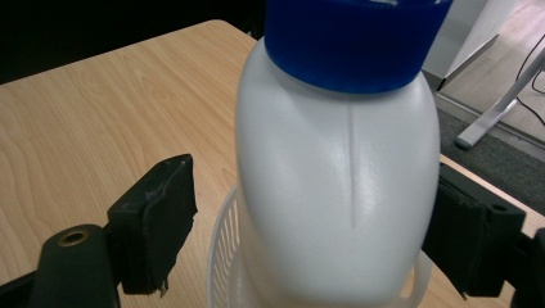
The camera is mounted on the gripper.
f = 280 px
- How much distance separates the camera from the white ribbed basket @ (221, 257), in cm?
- 16 centimetres
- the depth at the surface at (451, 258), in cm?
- 7 centimetres
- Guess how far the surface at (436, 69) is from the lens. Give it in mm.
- 1346 millimetres
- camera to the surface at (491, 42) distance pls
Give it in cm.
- 164 centimetres
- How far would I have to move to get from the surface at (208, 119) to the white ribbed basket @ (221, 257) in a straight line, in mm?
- 222 millimetres
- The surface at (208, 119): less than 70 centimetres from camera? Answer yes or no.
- yes
